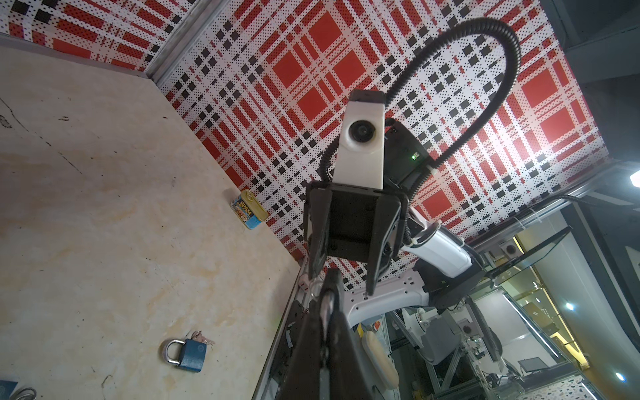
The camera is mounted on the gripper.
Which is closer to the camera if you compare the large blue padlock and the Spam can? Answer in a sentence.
In this photo, of the large blue padlock and the Spam can, the one closer to the camera is the large blue padlock.
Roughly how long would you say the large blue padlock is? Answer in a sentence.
Judging from the image, the large blue padlock is about 6.1cm long.
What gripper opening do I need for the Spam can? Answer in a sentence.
The real width of the Spam can is roughly 9.3cm.
